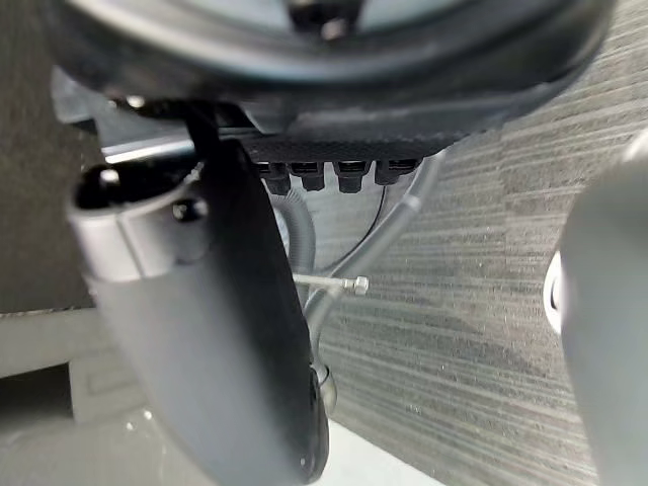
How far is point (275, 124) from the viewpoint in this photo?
5.7 cm

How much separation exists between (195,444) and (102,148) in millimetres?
58

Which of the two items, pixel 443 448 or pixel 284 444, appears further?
pixel 443 448

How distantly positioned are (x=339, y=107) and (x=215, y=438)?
0.067 meters

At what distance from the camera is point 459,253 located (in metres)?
0.654

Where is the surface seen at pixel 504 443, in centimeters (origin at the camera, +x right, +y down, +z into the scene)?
(35.3, 39.2, 61.1)

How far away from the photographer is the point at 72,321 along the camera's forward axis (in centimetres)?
14.9

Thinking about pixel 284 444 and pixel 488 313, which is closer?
pixel 284 444

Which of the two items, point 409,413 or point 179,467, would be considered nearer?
point 179,467

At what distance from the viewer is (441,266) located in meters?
0.684

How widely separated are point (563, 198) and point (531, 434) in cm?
43.9

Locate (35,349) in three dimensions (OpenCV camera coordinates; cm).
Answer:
(-13.2, 4.6, 13.8)

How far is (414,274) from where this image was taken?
0.737m

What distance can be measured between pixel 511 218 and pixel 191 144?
64.3cm

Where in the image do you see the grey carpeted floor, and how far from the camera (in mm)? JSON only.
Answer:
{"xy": [486, 305], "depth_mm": 620}

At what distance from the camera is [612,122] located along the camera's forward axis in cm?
46.4

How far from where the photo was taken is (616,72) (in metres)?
0.457

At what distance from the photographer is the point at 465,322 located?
654 millimetres
